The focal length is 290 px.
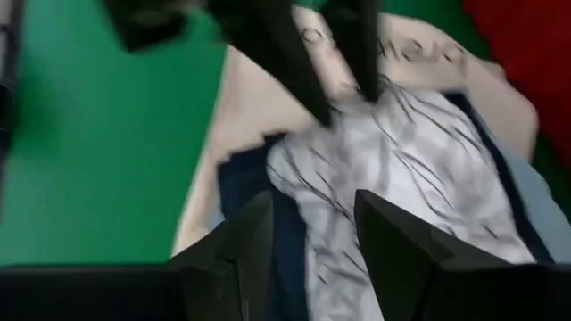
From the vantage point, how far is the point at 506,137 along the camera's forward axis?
270 mm

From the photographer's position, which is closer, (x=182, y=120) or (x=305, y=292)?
(x=305, y=292)

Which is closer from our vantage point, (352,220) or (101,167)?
(352,220)

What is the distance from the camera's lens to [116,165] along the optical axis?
0.257 metres

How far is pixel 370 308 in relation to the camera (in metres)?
0.148

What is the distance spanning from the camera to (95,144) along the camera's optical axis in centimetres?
26.2

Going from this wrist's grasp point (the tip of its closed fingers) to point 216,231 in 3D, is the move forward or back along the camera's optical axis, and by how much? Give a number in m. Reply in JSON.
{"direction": "back", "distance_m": 0.036}

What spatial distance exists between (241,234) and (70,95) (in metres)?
0.292

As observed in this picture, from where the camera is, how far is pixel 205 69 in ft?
0.963

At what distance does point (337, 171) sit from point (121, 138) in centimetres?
20.7

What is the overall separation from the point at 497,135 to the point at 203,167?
27.7 cm

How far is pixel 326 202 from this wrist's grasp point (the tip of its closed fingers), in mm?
59

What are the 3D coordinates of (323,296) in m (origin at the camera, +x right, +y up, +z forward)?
(0.022, -0.074, 0.157)

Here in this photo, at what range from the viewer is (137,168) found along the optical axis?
25.7cm

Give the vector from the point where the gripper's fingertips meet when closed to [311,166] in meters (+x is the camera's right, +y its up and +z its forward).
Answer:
(0.006, 0.015, 0.066)

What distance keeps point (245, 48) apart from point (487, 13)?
297 millimetres

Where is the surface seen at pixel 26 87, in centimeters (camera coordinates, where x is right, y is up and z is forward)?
(-24.7, 7.0, 27.3)

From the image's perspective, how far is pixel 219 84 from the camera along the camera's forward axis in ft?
0.950

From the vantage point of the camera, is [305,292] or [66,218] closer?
[305,292]

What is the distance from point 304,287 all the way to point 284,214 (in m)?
0.042

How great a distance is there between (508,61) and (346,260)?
29.5cm

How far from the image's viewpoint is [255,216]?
0.083 meters

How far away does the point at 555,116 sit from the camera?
27.1 cm

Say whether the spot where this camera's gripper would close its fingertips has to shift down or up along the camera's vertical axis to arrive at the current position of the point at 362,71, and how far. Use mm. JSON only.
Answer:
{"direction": "up", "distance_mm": 69}

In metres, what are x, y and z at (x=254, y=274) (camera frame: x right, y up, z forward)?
(-0.008, -0.031, 0.078)
